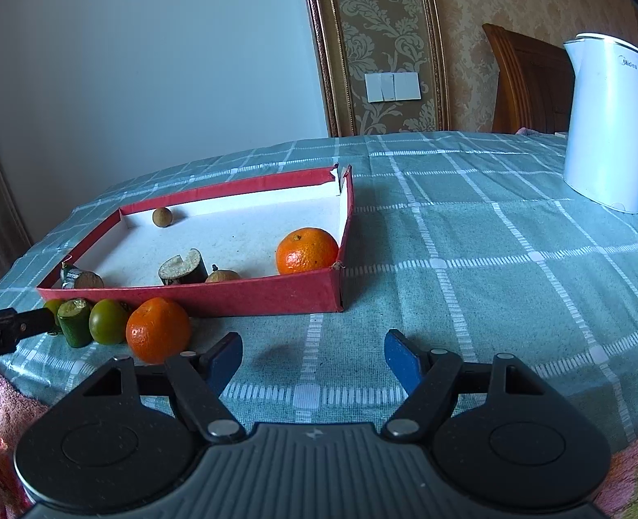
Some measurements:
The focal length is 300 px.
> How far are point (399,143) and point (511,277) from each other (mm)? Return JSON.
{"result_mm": 401}
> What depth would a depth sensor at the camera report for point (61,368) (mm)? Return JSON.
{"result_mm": 166}
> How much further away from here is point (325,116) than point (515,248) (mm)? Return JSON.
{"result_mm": 563}
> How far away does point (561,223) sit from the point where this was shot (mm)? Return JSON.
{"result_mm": 236}
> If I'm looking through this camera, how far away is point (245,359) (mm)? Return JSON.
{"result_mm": 165}
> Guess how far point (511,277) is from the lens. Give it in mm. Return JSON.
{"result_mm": 189}
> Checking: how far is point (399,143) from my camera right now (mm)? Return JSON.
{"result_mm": 520}
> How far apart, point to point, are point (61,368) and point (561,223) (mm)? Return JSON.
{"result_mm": 472}
